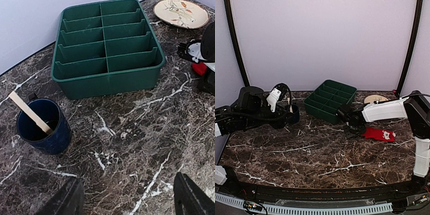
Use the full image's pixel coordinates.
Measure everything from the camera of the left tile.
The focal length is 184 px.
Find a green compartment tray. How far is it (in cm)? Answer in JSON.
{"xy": [113, 78], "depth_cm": 36.4}
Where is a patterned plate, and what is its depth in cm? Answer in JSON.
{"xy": [161, 11], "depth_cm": 60.3}
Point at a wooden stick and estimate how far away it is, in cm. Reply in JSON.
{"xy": [30, 112], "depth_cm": 30.7}
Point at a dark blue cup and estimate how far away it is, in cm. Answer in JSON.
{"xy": [55, 142], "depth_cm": 29.3}
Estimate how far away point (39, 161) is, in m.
0.327
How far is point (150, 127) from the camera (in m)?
0.367
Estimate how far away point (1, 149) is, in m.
0.340
